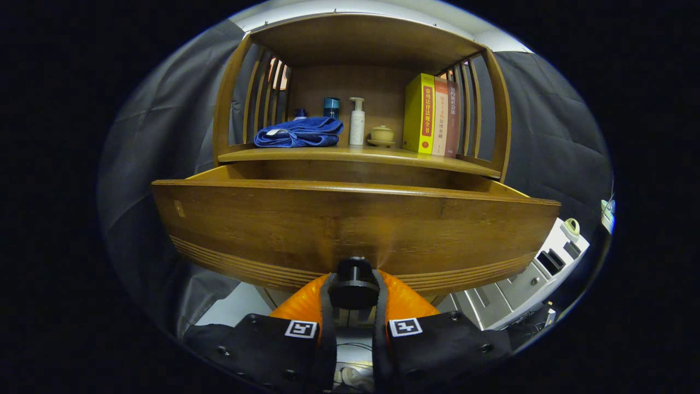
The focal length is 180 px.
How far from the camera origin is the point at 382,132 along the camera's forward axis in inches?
20.77

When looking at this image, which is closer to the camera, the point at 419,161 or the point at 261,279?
the point at 261,279

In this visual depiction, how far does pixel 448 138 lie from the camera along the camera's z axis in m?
0.425

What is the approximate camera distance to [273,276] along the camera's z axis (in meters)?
0.156

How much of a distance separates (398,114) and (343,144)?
248 millimetres

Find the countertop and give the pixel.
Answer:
(355, 156)

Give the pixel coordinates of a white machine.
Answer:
(525,279)

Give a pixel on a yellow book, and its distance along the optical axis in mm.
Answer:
(419,113), 416 mm

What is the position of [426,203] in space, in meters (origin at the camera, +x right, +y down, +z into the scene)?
(0.053, -0.001, 0.125)

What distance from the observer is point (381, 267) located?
0.490 ft

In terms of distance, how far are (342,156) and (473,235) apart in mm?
210

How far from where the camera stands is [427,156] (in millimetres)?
360

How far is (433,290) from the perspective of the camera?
0.518ft

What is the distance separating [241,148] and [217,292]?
3.294 feet

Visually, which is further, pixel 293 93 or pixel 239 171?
pixel 293 93

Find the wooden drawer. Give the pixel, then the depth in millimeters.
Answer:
(350, 230), 135 millimeters

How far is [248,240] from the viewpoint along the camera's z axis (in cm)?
14.3

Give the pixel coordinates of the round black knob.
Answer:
(353,285)

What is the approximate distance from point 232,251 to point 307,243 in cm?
9.3

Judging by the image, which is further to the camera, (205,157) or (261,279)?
(205,157)

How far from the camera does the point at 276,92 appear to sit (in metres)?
0.429

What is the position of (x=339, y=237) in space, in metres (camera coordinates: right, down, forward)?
(-0.012, 0.030, 0.138)

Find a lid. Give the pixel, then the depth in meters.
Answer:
[382, 128], 0.529 meters
